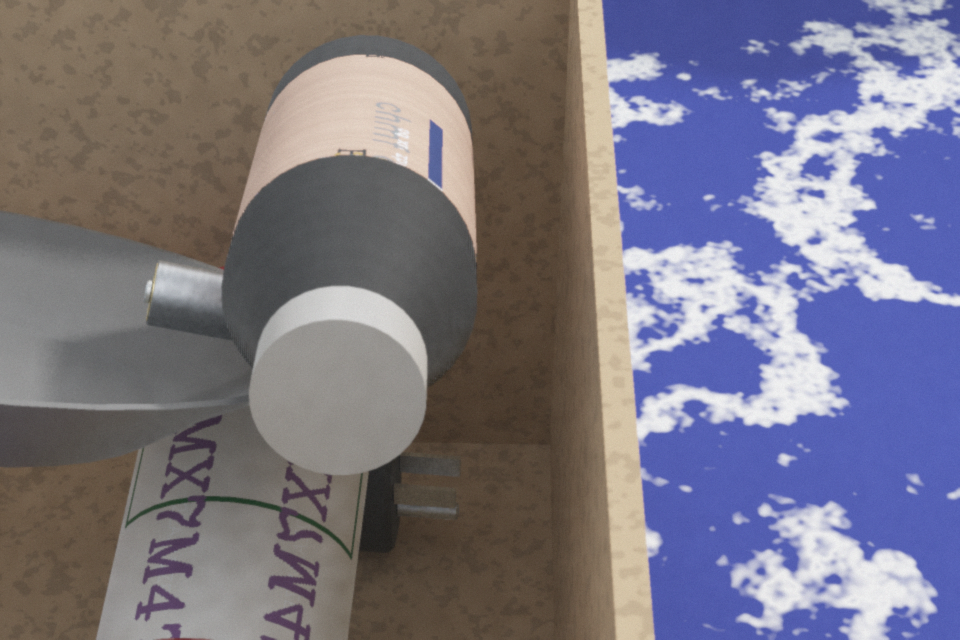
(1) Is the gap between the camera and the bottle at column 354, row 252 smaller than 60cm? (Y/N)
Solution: Y
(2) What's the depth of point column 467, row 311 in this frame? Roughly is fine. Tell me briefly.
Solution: Looks like 33cm.
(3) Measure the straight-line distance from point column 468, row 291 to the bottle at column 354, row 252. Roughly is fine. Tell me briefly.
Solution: Around 3cm.
